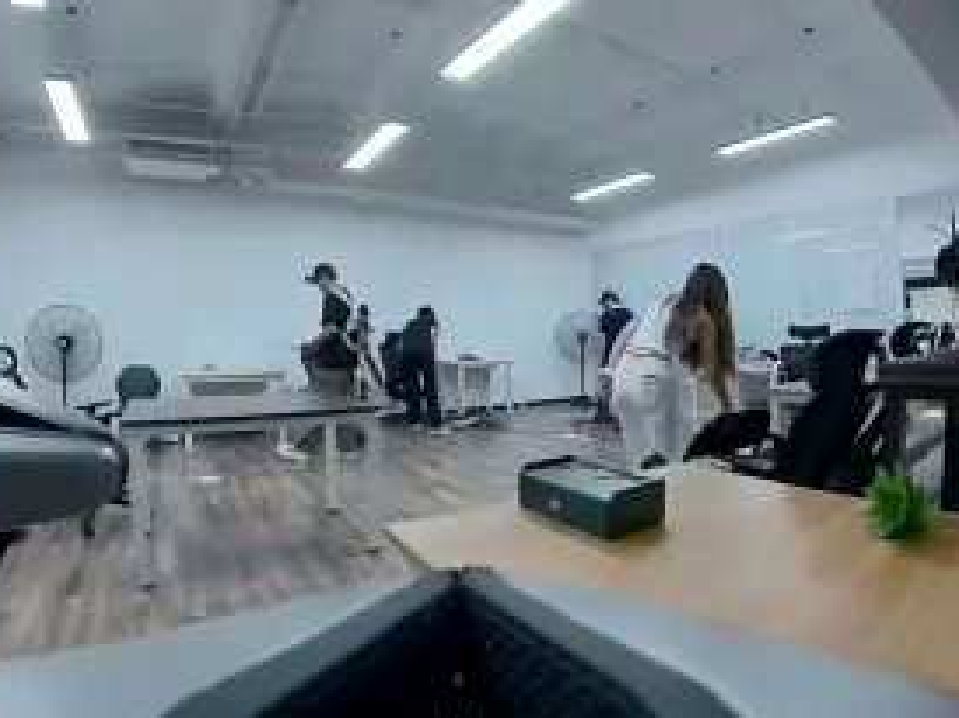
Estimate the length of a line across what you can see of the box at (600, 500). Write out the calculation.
Real size ≈ 27.3 cm
Edges: (520, 480), (663, 516)
Size in pixels = √((663 − 520)² + (516 − 480)²) = 147 px
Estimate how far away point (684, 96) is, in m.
5.496
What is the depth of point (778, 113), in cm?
510.7
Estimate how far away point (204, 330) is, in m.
5.553
